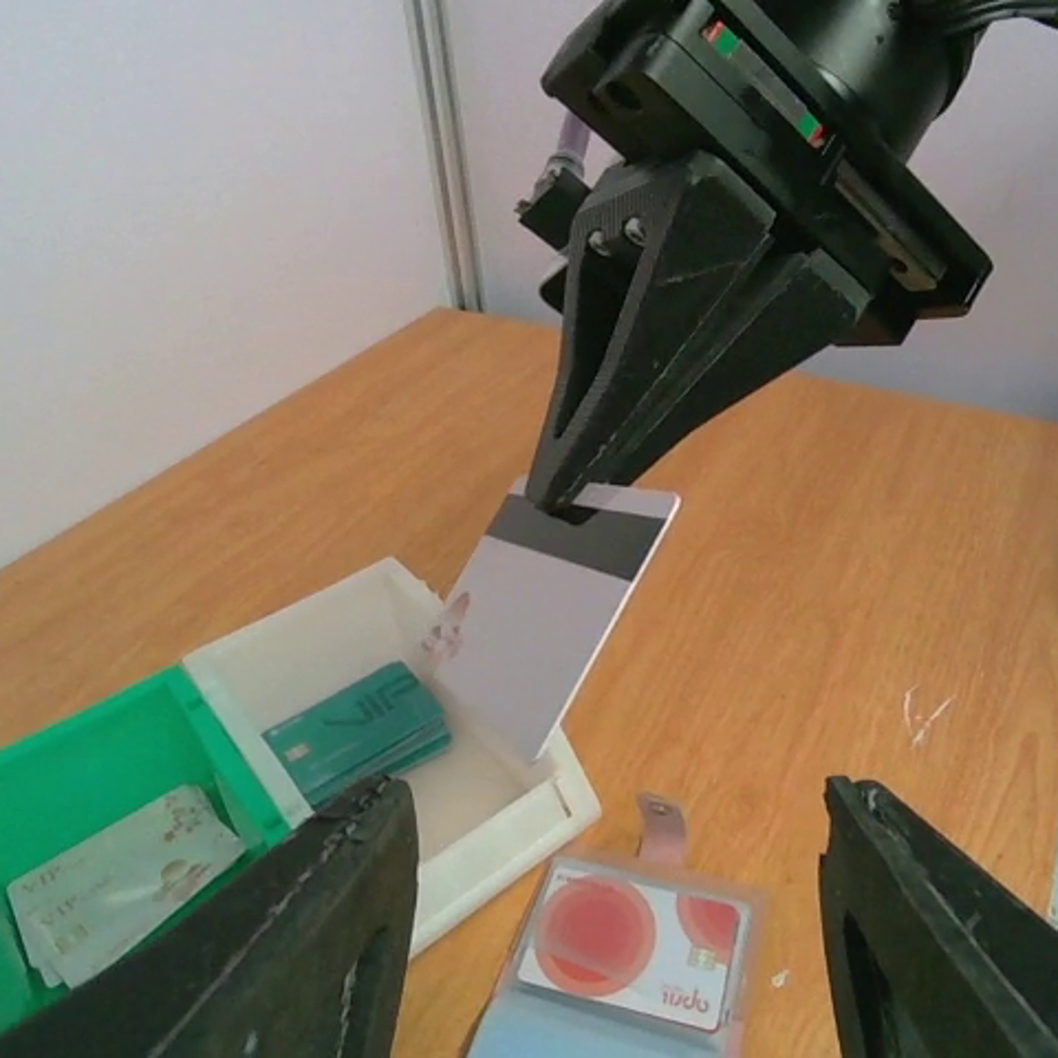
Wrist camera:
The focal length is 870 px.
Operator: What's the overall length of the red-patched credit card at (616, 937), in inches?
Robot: Somewhere around 3.7 inches.
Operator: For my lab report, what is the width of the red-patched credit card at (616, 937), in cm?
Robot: Just about 5.5 centimeters.
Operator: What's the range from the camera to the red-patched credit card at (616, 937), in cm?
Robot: About 37.5 centimeters.
